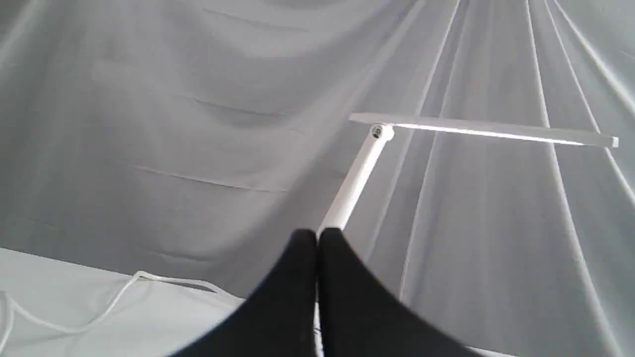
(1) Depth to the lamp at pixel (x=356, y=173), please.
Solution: About 56.3 cm from the camera.
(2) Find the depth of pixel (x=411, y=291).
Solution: 139.0 cm.
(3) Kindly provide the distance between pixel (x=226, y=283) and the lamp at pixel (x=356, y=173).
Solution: About 89.7 cm.
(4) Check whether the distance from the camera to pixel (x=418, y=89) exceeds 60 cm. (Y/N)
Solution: Y
